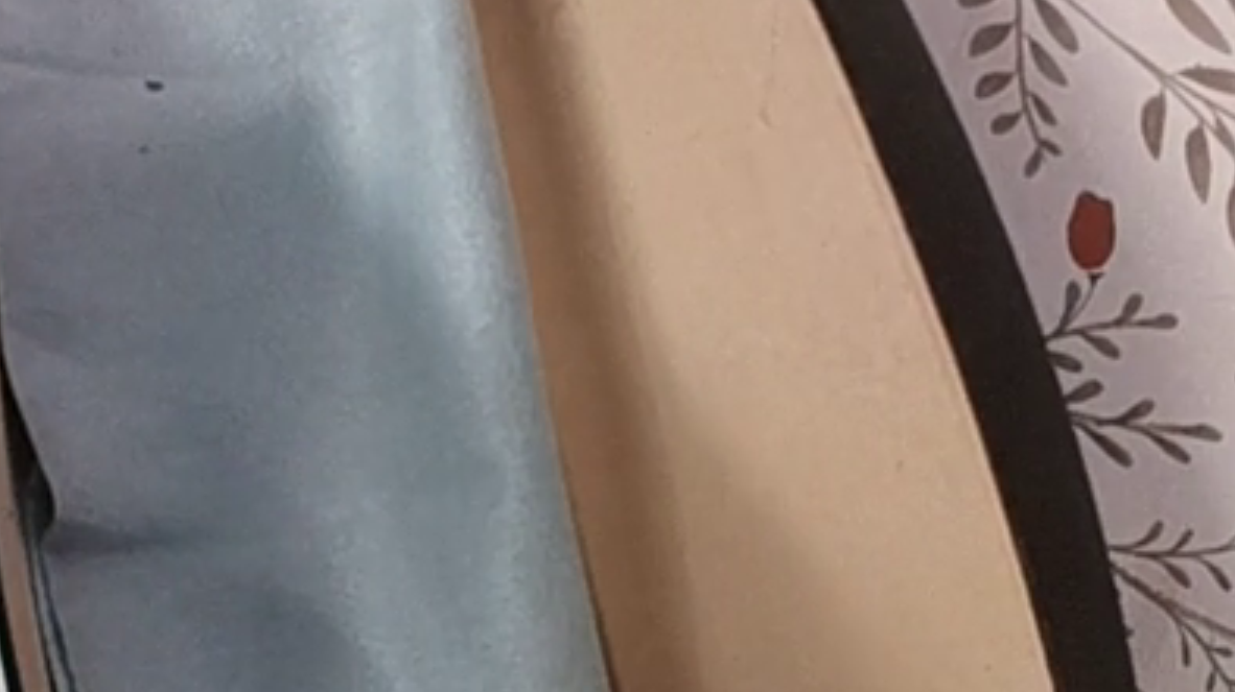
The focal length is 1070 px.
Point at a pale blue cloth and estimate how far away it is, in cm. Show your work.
Location: (327, 624)
Edges: (55, 504), (539, 400)
Apparent size = √((539 − 55)² + (504 − 400)²) = 495 px
Real size ≈ 5.0 cm
Depth = focal length × real size / apparent size = 1070 × 5.0 / 495 = 10.8 cm
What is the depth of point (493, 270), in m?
0.111
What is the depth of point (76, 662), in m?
0.093
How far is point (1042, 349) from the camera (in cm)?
7.1
